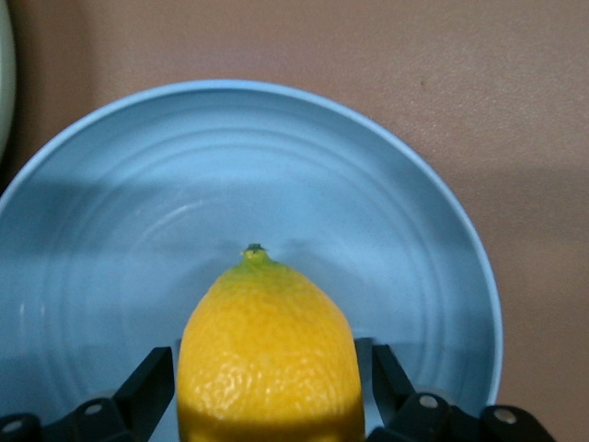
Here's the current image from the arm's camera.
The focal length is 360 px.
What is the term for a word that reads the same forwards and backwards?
Such a word is called a palindrome.

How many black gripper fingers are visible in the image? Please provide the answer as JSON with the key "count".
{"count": 2}

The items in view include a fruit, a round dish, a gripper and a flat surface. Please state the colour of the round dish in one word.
Blue

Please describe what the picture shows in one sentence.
The picture shows a yellow lemon with a greenish tip between the black fingers of a gripper, above a blue plate on a brown surface.

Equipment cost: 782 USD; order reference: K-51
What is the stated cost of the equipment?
The stated cost of the equipment is 782 USD.

Guess how far the blue plate near [138, 203] is from the lens.
13.5 cm

How much left-right adjustment before the fingers are lined up with the blue plate near [138, 203]?
left: 5.0 cm

